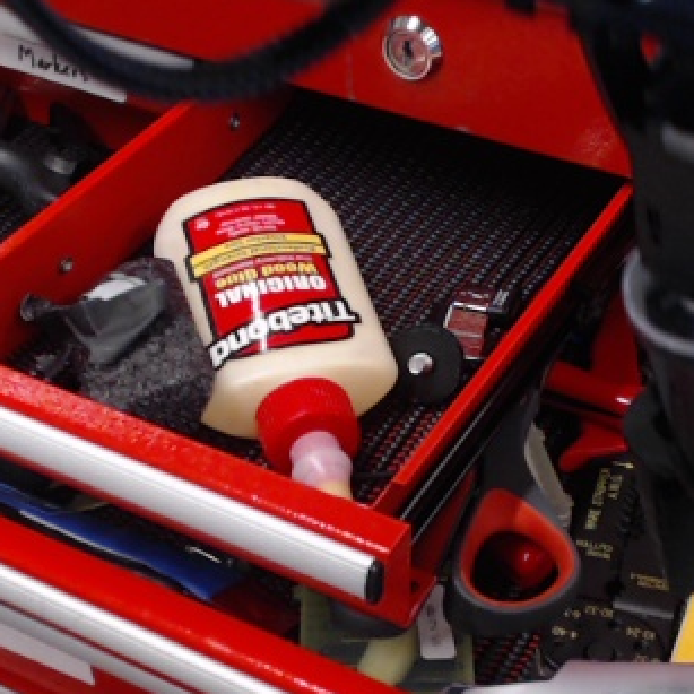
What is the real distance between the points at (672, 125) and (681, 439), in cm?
7.9
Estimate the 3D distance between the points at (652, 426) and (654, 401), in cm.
0.5
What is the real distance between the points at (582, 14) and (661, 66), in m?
0.02
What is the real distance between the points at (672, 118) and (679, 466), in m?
0.08
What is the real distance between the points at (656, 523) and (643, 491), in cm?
0.9
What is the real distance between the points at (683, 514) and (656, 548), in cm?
1.3
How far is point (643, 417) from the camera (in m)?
0.30
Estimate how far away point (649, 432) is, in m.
0.30
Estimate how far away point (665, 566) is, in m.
0.33
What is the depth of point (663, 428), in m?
0.30
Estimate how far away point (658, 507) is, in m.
0.32
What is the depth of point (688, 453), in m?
0.27
